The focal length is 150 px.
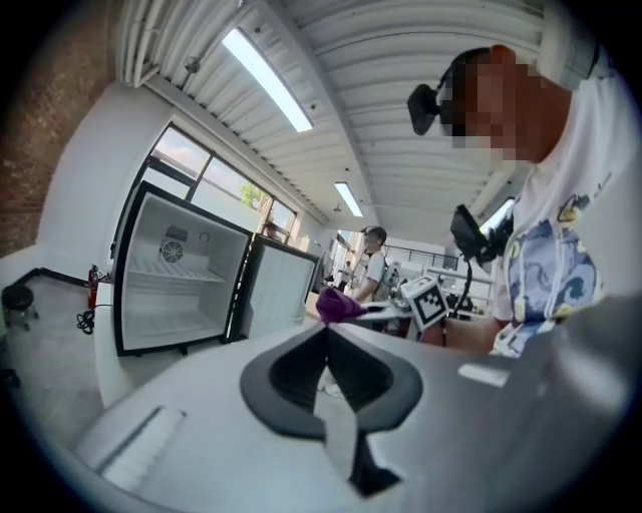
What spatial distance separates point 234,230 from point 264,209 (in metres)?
3.12

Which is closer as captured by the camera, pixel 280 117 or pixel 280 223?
pixel 280 117

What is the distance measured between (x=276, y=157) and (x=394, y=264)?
100.47 inches

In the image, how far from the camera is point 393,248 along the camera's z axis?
376.6 cm

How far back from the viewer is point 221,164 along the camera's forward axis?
7.180ft

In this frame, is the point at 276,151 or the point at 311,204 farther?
the point at 311,204

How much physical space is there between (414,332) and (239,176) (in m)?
3.35

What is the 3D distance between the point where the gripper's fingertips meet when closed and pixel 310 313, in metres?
1.37

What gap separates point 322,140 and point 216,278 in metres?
2.10

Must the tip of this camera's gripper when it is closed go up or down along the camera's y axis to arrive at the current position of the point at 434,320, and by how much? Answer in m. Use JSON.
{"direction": "down", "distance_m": 0.063}

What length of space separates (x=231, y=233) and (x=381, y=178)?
7.826 feet

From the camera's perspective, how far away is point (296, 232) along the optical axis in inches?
153.83

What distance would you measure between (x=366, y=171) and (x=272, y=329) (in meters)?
2.34

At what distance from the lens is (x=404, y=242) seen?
3.69 m

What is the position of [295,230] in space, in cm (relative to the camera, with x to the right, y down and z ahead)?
(-72.5, -50.9, 394.0)

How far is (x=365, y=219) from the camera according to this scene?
146.12 inches

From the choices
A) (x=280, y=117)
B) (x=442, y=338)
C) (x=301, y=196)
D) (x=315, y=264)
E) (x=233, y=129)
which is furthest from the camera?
(x=301, y=196)

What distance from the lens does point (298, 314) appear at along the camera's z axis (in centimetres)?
72.0

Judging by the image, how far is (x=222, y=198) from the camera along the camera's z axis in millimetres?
2392

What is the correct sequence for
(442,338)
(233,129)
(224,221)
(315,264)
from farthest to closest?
(233,129), (315,264), (224,221), (442,338)

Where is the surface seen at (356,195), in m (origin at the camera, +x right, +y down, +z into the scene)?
(0.700, -1.123, 2.978)

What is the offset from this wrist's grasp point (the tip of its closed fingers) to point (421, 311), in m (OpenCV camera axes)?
(0.151, 0.045, 0.097)

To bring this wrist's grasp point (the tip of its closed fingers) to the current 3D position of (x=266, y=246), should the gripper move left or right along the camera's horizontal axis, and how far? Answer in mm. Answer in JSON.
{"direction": "left", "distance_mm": 215}

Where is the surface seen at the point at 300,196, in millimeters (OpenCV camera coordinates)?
(-548, -1311, 3570)

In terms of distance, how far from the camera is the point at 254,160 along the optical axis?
234.6 cm

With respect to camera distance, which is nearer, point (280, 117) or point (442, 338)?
point (442, 338)

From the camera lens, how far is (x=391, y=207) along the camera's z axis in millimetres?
2942
